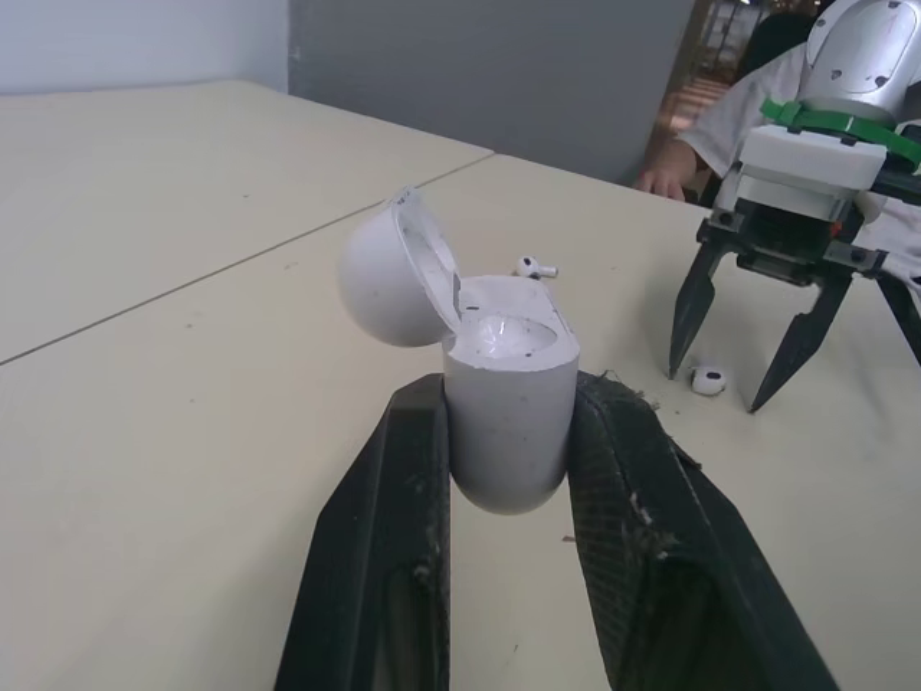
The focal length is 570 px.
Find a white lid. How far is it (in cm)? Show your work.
Position in the image: (397, 269)
Endpoints: (370, 221), (431, 343)
Size in pixels = sqrt((431 - 370)**2 + (343 - 221)**2) = 136 px
True size ~ 1.9 cm
Distance = focal length * true size / size in pixels = 570 * 1.9 / 136 = 8.0 cm
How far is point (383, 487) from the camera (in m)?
0.066
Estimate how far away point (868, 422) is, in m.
0.289
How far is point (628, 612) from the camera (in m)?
0.065
